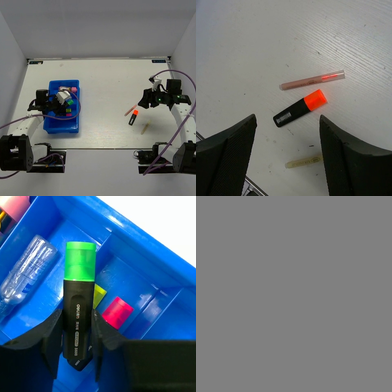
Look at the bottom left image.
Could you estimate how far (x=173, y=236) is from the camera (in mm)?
212

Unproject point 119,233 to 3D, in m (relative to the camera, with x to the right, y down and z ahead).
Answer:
(0.018, -0.051, 0.135)

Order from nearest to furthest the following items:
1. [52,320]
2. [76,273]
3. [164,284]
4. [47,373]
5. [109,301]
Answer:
[47,373] → [52,320] → [76,273] → [164,284] → [109,301]

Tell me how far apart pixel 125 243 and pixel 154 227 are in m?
0.090

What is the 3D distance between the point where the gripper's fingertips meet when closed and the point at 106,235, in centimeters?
8.3

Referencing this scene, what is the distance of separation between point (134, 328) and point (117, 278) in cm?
6.5

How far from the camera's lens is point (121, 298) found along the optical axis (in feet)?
0.689

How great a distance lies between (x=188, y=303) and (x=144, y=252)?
0.275ft

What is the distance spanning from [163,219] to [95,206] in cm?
12.1

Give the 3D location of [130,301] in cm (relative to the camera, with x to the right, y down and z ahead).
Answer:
(4.1, 0.9, 21.0)

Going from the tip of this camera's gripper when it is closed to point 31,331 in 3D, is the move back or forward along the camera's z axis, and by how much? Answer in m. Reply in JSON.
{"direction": "back", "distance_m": 0.060}

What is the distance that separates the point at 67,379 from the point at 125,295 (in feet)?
0.445

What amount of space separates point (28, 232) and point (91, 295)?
0.110m

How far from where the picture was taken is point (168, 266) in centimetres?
13.3

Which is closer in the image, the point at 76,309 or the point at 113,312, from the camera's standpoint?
the point at 76,309

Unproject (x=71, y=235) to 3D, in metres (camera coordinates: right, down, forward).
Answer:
(-0.036, -0.077, 0.211)

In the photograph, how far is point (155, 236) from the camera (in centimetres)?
21.3

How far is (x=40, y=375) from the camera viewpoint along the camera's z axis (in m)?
0.071

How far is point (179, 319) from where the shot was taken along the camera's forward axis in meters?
0.209

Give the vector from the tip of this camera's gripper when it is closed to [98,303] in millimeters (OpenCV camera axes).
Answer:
(19, -6, 48)

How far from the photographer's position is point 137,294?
8.24 inches

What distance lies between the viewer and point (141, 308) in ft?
0.686

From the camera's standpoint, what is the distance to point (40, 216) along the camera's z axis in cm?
17.5

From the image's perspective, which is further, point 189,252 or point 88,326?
point 189,252

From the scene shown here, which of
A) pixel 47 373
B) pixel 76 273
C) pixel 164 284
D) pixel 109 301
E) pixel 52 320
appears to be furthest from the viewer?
pixel 109 301

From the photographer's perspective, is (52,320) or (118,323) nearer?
(52,320)

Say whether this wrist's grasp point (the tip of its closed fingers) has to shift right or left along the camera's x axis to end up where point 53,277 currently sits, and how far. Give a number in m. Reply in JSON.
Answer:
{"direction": "left", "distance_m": 0.041}
